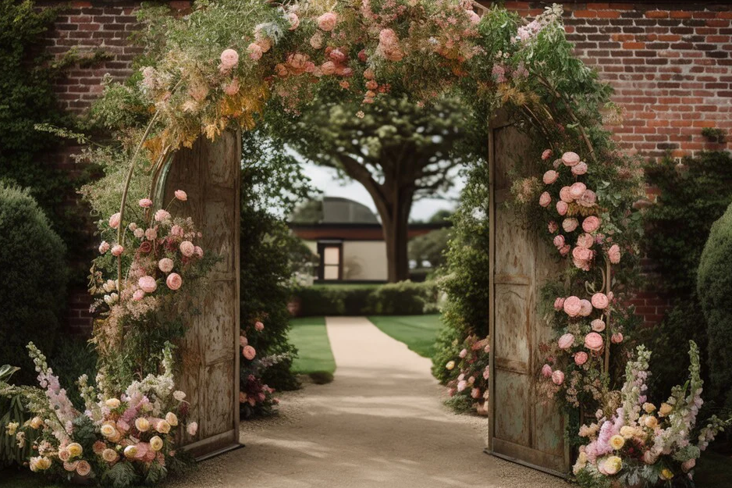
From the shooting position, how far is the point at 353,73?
5.26 meters

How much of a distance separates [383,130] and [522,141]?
14386 millimetres

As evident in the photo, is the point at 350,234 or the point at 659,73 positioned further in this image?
the point at 350,234

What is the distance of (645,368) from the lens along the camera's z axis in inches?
192

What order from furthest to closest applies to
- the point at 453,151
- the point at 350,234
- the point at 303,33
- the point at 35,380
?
the point at 350,234 → the point at 453,151 → the point at 35,380 → the point at 303,33

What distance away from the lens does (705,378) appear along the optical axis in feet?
20.3

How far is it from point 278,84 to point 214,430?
274 cm

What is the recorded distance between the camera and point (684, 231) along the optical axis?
6.73 meters

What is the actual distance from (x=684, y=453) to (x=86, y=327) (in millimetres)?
5038

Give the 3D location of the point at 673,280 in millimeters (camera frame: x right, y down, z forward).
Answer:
(2742, 327, 6695)

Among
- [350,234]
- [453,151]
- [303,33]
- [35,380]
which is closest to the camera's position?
[303,33]

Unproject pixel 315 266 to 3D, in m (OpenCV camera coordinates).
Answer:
(-2.03, 0.91, 30.09)

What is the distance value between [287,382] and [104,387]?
12.8ft

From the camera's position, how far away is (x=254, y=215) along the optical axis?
7874mm

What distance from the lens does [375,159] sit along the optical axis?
868 inches

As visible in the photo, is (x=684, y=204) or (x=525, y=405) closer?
(x=525, y=405)

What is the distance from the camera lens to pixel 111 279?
17.6ft

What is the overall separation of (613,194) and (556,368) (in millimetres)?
1285

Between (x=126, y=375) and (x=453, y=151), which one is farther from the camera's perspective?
(x=453, y=151)

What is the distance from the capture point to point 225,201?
19.9ft

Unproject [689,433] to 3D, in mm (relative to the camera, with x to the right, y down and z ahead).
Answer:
(2236, 1311, 5190)

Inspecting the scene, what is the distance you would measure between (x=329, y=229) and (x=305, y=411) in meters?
24.7

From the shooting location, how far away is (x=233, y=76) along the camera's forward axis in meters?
4.85
